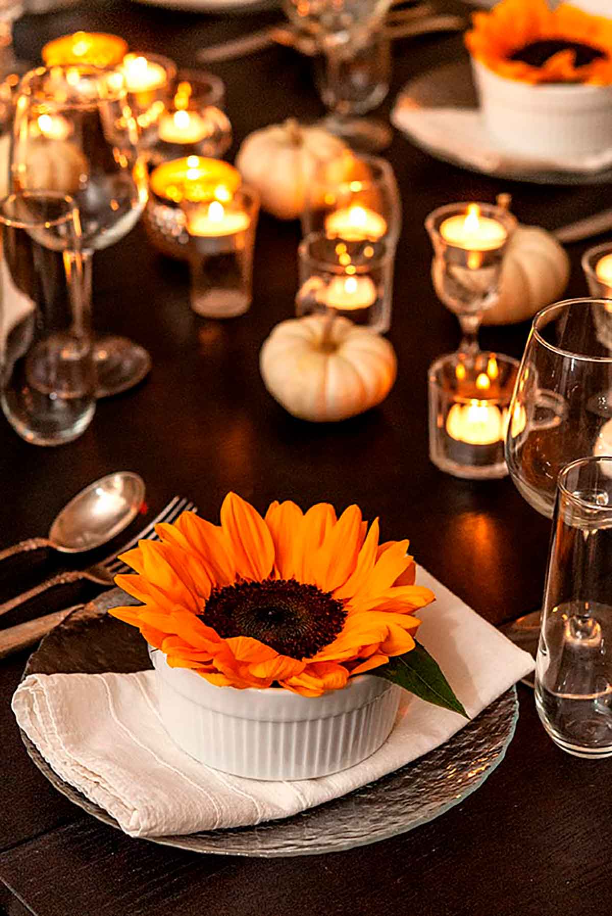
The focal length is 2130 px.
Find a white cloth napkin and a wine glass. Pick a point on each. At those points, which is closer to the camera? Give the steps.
White cloth napkin: pixel (203, 797), depth ≈ 93.0 cm
Wine glass: pixel (91, 172), depth ≈ 125.3 cm
Comparison: 93.0 < 125.3
Closer to the camera: white cloth napkin
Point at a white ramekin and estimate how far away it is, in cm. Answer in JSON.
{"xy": [274, 724], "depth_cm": 93.5}
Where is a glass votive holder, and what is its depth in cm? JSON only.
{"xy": [221, 252], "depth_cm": 131.9}
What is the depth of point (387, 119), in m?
1.608
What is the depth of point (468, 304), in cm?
126.9
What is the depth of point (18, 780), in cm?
96.9
